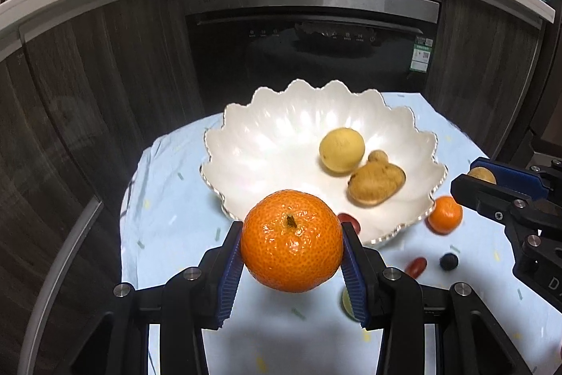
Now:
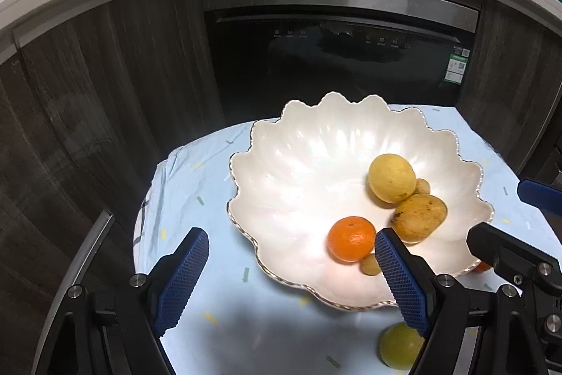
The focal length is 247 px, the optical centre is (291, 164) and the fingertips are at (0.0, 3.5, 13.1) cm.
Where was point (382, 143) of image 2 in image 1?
[344, 122]
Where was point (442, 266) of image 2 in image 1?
[399, 221]
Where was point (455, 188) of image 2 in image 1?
[413, 156]
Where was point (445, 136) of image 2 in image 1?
[402, 112]
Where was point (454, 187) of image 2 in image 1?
[411, 155]
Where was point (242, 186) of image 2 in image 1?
[214, 156]
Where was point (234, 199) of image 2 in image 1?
[206, 164]
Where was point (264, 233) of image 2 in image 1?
[232, 193]
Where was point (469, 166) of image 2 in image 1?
[424, 135]
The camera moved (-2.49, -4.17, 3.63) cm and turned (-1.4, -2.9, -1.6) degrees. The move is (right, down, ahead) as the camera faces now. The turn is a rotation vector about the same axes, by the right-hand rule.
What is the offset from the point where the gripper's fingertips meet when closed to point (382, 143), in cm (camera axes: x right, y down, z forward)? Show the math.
Match in image 1: (344, 122)
Lens distortion: small
With the camera's turn undone = (344, 122) rotated by (1.4, 2.9, 1.6) degrees = (359, 117)
Disparity in y = 117 - 143 = -26 px
Pixels from centre = 117 - 164 = -47 px
Depth = (focal length * move down - pixels from centre * move ahead) / disparity = (247 * (-4.17) - (-47) * 3.63) / (-26) = (-1029.99 - (-170.61)) / (-26) = -859.38 / (-26) = 33.1 cm
Right of the camera: about 12.9 cm
Down from the camera: about -3.0 cm
From the fingertips = (right, down, depth) - fingertips = (12.9, -3.0, 33.1) - (0.0, 3.5, 13.1) = (12.9, -6.5, 20.0) cm
Would the fingertips close on that exact spot? no
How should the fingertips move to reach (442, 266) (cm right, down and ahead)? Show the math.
Match in image 1: (399, 221)
Lens distortion: too large to triangulate
Depth: about 18.9 cm
Right of the camera: about 14.5 cm
Down from the camera: about 9.7 cm
From the fingertips = (right, down, depth) - fingertips = (14.5, 9.7, 18.9) - (0.0, 3.5, 13.1) = (14.5, 6.2, 5.8) cm
Would the fingertips close on that exact spot? no
